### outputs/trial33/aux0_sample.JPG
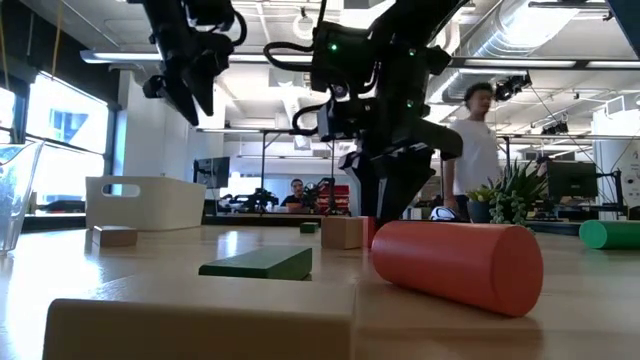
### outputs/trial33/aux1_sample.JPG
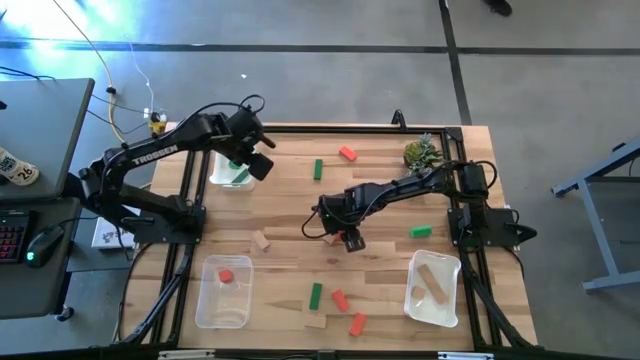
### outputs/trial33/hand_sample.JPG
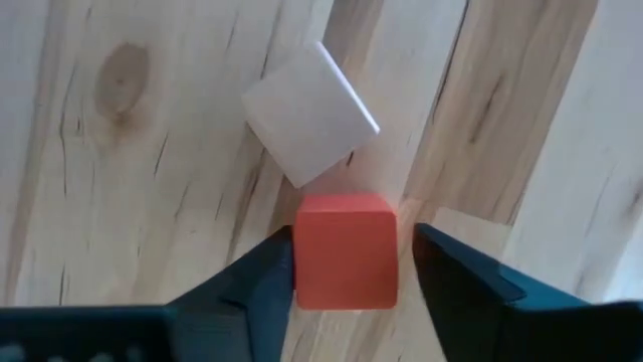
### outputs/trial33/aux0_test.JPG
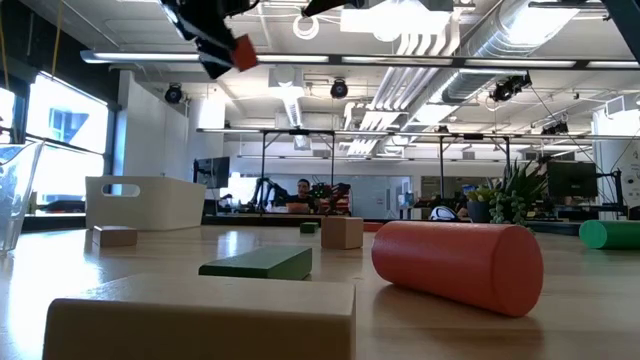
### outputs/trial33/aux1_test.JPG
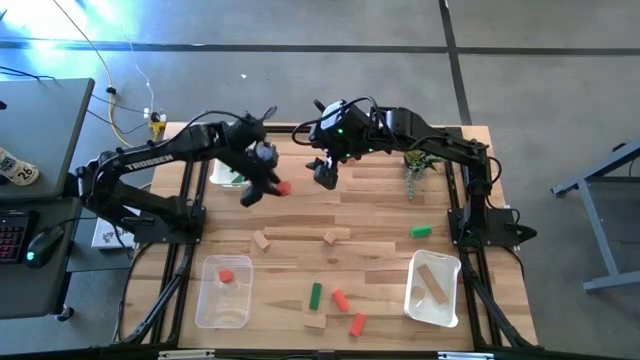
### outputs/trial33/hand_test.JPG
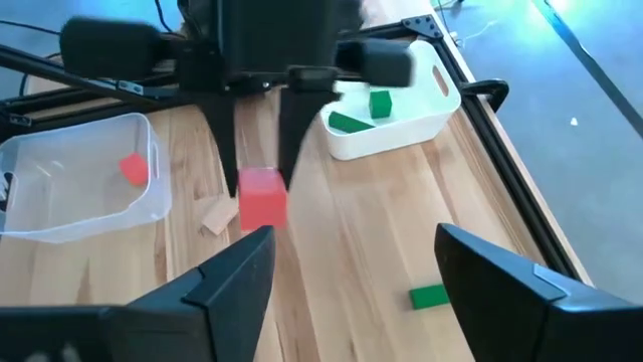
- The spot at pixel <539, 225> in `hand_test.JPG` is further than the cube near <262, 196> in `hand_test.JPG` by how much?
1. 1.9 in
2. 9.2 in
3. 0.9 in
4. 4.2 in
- 2. 9.2 in
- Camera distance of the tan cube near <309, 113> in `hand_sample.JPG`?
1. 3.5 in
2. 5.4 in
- 1. 3.5 in
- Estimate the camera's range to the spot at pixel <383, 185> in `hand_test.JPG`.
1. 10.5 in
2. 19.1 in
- 2. 19.1 in
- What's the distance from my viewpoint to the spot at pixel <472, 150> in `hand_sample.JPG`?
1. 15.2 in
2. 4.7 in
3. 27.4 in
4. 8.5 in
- 2. 4.7 in
